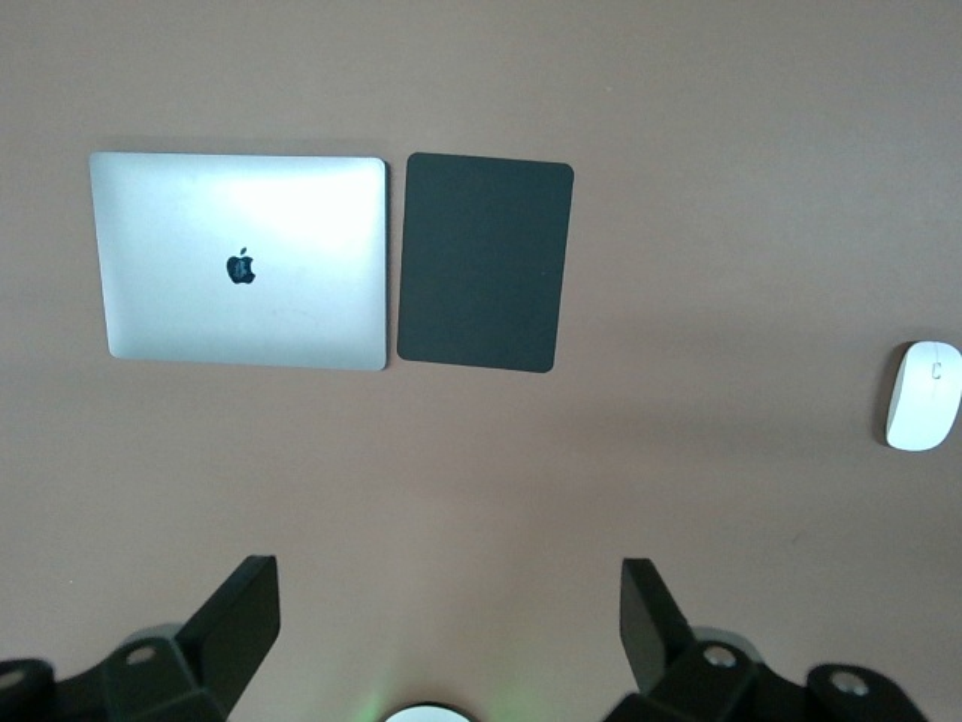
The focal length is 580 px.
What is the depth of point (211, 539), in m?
0.669
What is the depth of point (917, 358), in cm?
56.3
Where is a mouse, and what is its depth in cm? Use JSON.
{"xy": [926, 391], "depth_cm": 56.3}
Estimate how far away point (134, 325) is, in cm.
62.0
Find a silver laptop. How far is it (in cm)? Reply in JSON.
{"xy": [242, 259], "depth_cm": 59.4}
